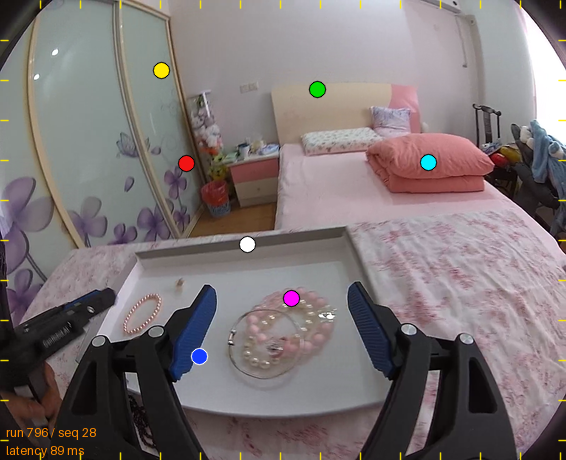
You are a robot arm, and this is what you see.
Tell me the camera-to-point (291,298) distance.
8.6 in

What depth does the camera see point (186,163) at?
74.7 in

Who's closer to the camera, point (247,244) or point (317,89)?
point (247,244)

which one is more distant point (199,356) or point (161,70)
point (161,70)

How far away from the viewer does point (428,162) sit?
33.7 in

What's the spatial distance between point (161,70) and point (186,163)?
39.2 in

